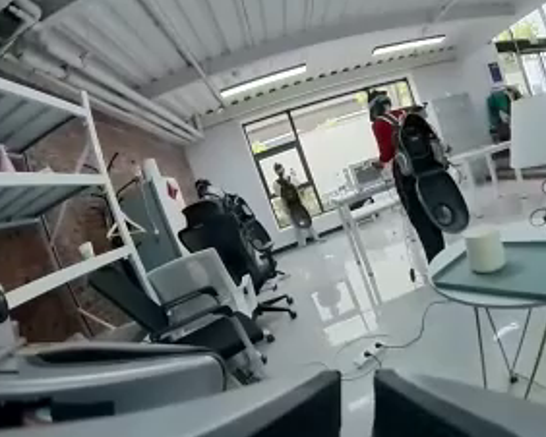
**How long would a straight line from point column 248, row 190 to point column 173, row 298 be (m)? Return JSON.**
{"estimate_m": 3.32}

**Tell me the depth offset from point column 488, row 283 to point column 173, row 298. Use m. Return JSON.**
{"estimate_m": 1.34}

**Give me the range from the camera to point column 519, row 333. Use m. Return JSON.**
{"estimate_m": 1.02}

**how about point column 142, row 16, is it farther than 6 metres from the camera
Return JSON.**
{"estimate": false}

